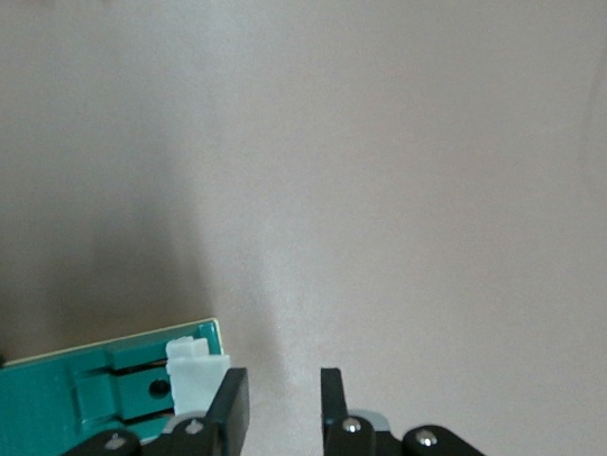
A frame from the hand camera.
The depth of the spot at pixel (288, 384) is 24.8 centimetres.
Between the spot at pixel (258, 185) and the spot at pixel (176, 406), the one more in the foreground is the spot at pixel (176, 406).
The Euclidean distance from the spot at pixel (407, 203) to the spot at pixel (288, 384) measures 13.4 centimetres.
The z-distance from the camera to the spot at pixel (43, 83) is 24.2 centimetres.
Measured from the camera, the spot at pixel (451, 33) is 30.7 centimetres away.
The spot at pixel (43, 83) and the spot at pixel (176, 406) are 18.9 centimetres apart.
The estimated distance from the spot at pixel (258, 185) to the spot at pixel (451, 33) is 17.9 centimetres.
